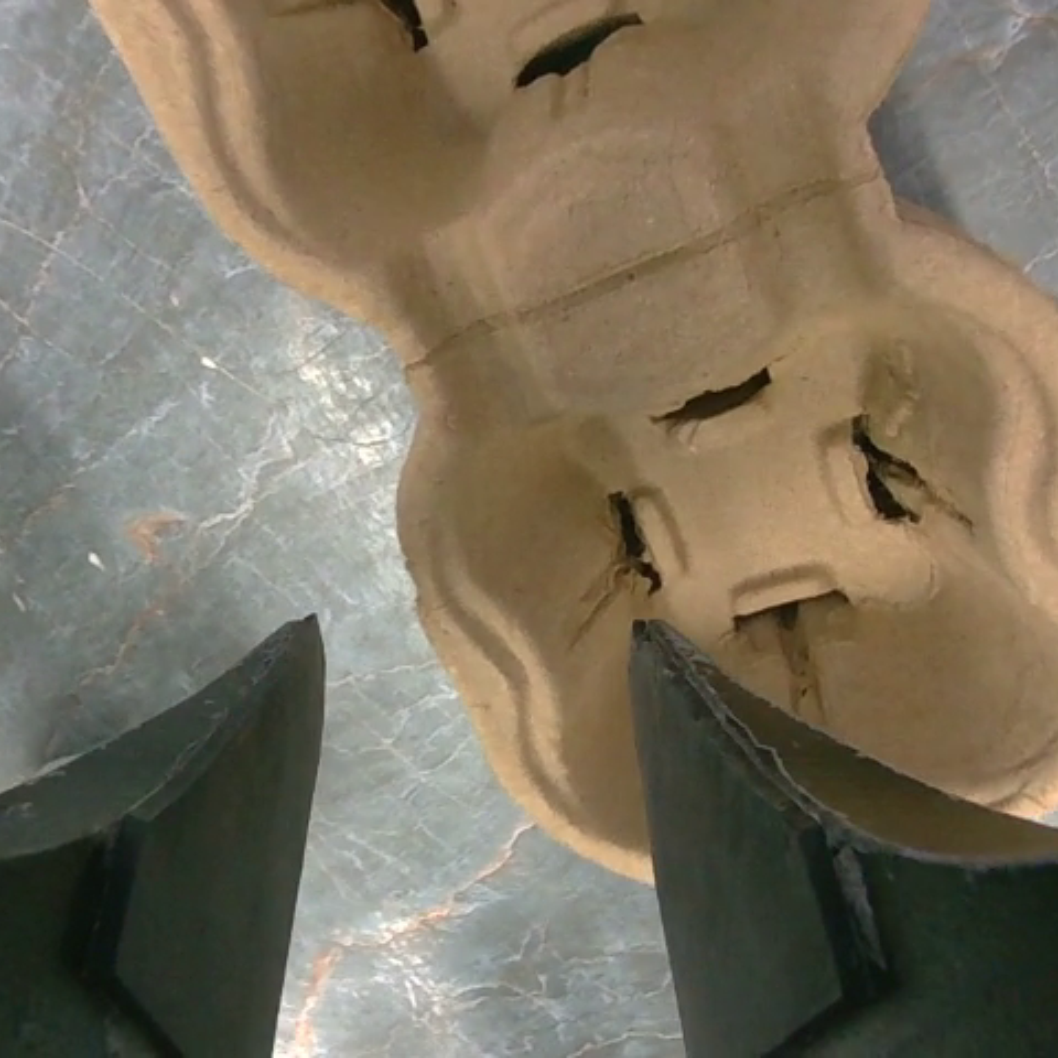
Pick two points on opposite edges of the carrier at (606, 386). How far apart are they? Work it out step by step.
True size ≈ 8.6 cm
Edges: (398, 496), (931, 216)
Size in the image = sqrt((931 - 398)^2 + (496 - 216)^2) = 602 px
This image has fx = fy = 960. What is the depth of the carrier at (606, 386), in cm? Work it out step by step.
Distance = focal length * true size / size in the image = 960 * 8.6 / 602 = 13.7 cm
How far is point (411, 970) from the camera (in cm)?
31.5
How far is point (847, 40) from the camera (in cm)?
11.5
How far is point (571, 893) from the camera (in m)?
0.29
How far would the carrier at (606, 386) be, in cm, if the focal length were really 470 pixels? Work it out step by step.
Distance = focal length * true size / size in the image = 470 * 8.6 / 602 = 6.7 cm
